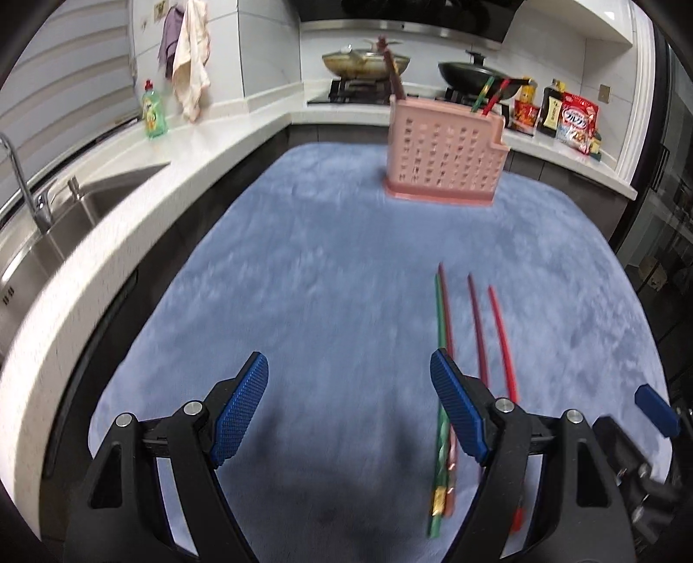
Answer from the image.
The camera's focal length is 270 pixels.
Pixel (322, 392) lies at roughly 19 cm from the camera.
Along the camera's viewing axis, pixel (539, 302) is 25 cm out.
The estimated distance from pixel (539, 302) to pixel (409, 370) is 18 cm.
